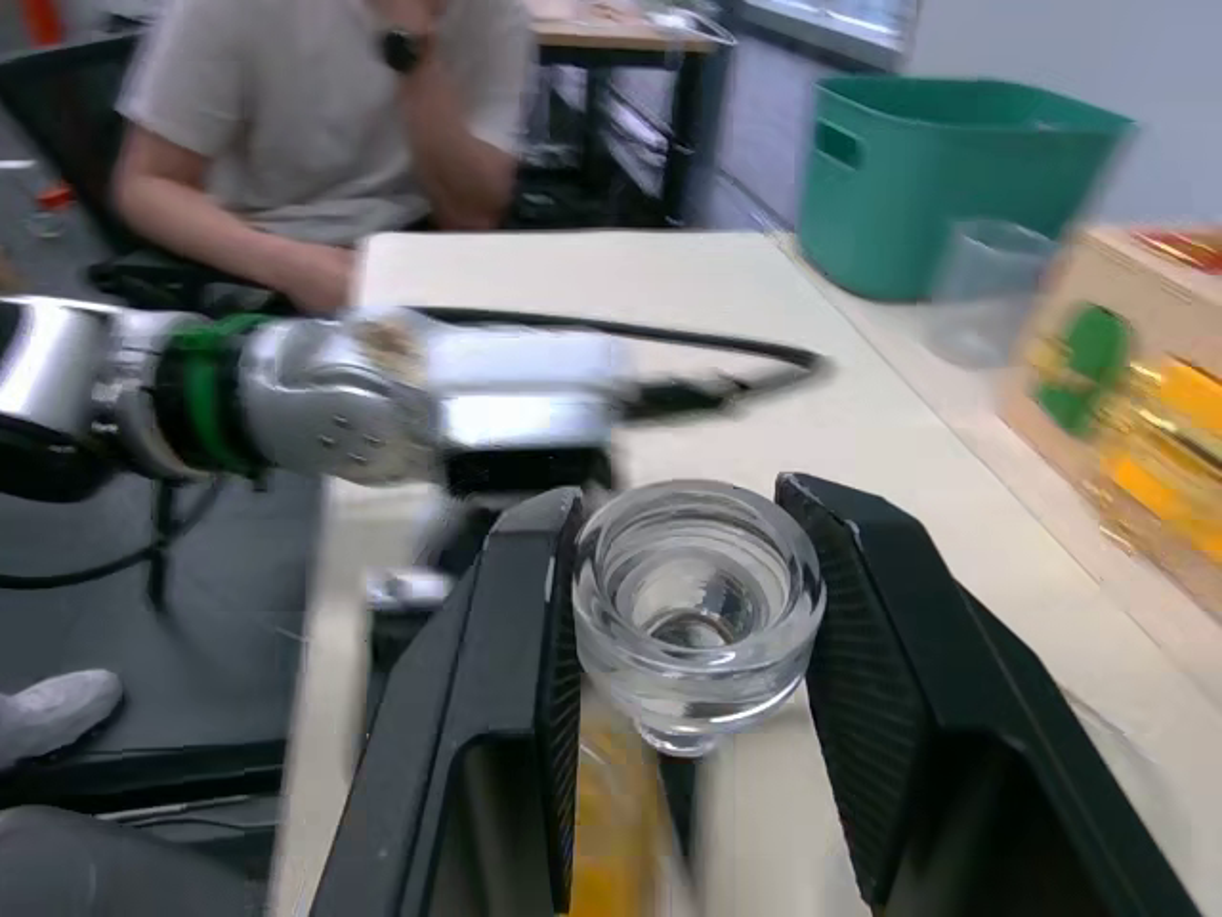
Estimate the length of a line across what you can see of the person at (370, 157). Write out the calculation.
True span: about 45.6 cm
Edge pixels: (119, 157), (516, 157)
Span in pixels = 516 - 119 = 397 px
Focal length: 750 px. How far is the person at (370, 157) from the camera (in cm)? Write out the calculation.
Depth = focal length * true span / span in pixels = 750 * 45.6 / 397 = 86.1 cm
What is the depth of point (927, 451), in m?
0.466
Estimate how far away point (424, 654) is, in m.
0.067
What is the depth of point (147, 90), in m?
0.819
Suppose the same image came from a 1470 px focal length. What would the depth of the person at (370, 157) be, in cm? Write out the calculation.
Depth = focal length * true span / span in pixels = 1470 * 45.6 / 397 = 168.8 cm
